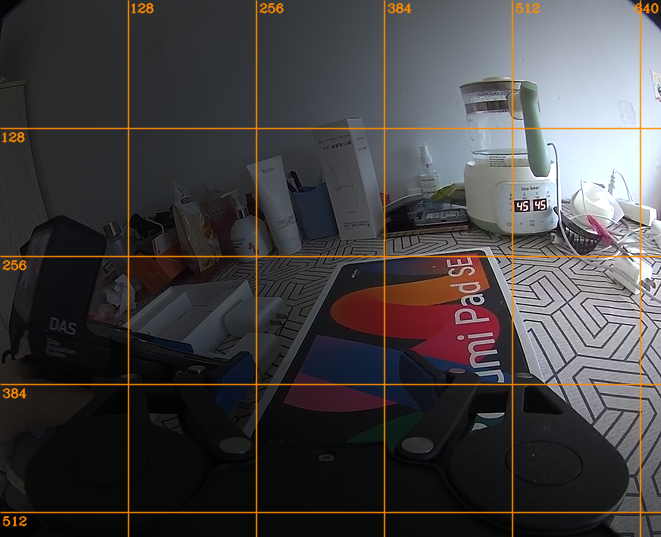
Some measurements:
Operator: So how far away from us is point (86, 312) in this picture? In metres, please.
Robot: 0.119 m from the camera.
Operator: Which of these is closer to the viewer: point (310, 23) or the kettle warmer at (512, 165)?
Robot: The kettle warmer at (512, 165) is closer.
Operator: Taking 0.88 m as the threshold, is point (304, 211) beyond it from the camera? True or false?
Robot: False.
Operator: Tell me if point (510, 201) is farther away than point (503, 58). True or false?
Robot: False.
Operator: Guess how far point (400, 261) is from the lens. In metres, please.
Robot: I'd estimate 0.329 m.
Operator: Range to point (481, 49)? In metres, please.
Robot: I'd estimate 0.427 m.
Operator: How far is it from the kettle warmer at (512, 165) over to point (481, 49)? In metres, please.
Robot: Best guess: 0.322 m.
